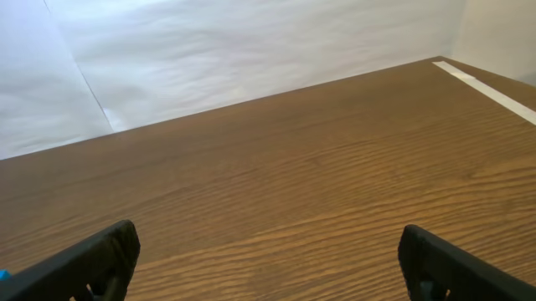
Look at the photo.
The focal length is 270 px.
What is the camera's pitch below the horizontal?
35°
